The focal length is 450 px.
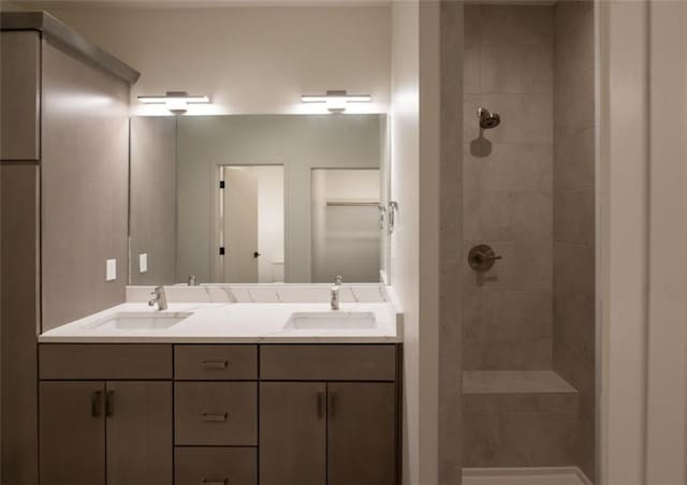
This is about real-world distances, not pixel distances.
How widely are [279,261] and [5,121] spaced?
146 centimetres

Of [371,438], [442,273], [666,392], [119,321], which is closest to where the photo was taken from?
[666,392]

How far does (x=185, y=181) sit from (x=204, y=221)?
267 millimetres

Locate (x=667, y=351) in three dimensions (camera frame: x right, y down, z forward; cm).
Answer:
(24, 8, 33)

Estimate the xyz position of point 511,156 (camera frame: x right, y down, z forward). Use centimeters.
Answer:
(102, -52, 273)

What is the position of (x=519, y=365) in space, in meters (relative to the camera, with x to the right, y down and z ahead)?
(1.07, 0.75, 2.75)

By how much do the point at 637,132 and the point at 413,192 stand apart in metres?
1.23

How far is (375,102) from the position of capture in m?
2.68

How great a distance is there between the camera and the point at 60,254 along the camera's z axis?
80.9 inches

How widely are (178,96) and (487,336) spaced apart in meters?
2.34

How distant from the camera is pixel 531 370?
274 centimetres

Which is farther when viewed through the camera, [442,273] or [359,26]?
[359,26]

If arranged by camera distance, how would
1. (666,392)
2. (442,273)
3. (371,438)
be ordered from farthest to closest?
(371,438) → (442,273) → (666,392)

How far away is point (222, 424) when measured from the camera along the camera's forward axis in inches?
76.9

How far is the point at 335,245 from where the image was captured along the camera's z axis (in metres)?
2.70

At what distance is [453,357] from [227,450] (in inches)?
43.6

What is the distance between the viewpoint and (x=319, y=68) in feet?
8.82

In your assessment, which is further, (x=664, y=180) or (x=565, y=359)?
(x=565, y=359)

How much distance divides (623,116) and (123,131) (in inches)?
109

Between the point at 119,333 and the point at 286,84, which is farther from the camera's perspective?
the point at 286,84

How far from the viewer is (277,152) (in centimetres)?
271

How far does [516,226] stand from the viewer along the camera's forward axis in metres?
2.73

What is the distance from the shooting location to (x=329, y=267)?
271 cm
